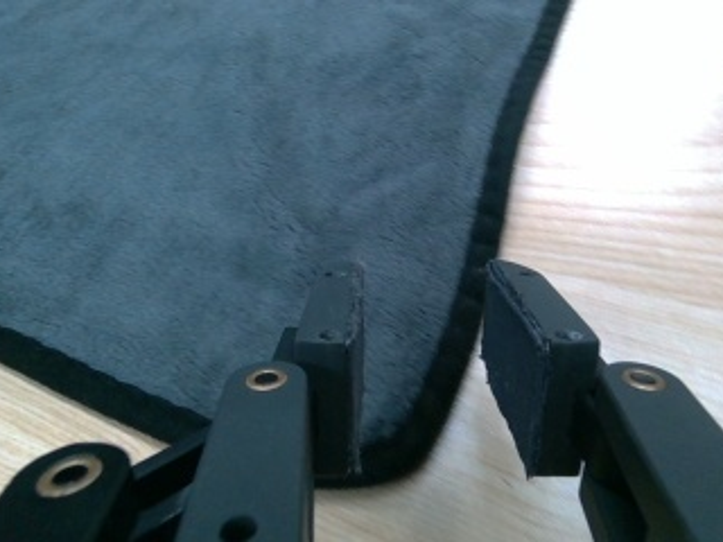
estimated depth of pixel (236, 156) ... 0.185 metres
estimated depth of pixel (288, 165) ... 0.179 metres
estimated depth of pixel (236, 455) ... 0.056 metres
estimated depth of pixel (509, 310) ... 0.084 metres
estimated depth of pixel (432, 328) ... 0.136 metres
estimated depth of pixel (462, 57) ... 0.201 metres
